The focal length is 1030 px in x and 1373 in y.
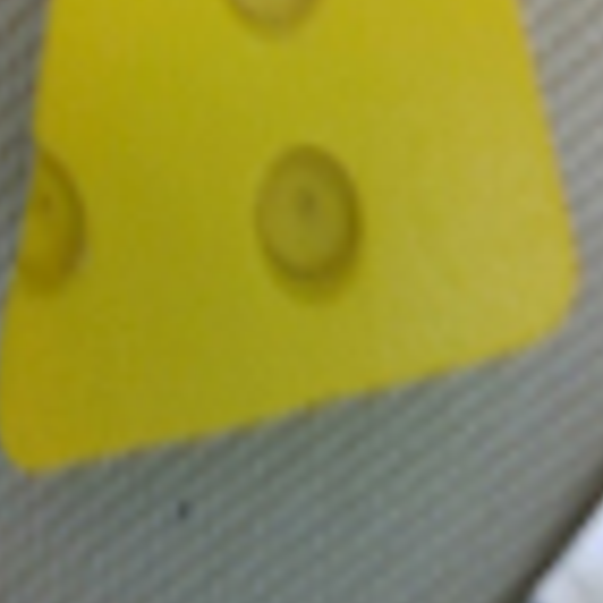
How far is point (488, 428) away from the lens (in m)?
0.123

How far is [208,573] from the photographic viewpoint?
0.408 ft

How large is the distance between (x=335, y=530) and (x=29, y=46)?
55 mm

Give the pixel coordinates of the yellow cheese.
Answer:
[276, 97]

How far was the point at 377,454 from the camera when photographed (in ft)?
0.403

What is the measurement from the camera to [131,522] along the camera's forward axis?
122mm

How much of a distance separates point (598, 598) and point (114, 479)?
0.057 metres

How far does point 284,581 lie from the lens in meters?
0.126

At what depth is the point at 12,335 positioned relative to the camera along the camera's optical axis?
101 millimetres

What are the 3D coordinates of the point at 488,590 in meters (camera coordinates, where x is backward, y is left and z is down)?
(-0.129, -0.023, 0.027)

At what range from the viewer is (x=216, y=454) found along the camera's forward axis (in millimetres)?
121

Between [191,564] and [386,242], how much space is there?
0.136 feet

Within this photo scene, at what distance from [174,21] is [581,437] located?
0.062 meters

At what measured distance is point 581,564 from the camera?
12.1 centimetres

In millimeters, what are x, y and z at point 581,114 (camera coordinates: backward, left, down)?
(-115, -30, -15)
